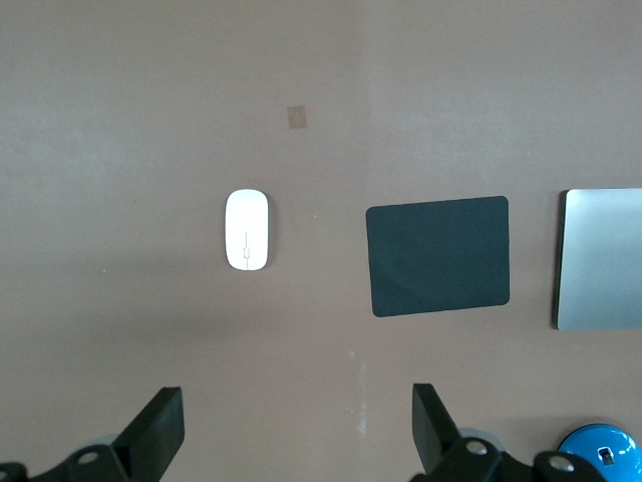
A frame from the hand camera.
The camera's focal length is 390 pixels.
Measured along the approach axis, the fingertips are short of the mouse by 38 cm.
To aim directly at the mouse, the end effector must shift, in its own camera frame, up.
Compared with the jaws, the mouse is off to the left.
